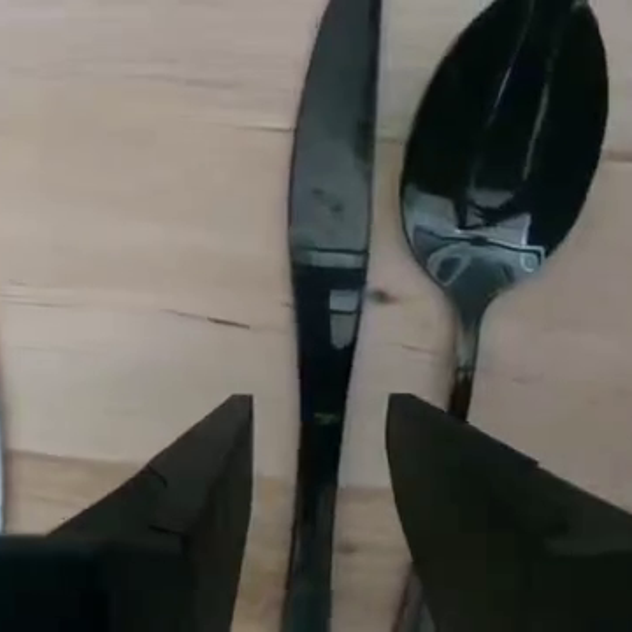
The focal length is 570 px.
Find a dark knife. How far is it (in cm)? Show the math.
Pixel: (332, 229)
Opposite edges: (293, 314), (359, 317)
Apparent size = √((359 − 293)² + (317 − 314)²) = 66 px
Actual size ≈ 1.7 cm
Depth = focal length × actual size / apparent size = 570 × 1.7 / 66 = 14.7 cm
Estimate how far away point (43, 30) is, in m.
0.141
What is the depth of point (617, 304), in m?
0.143
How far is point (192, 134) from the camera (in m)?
0.142
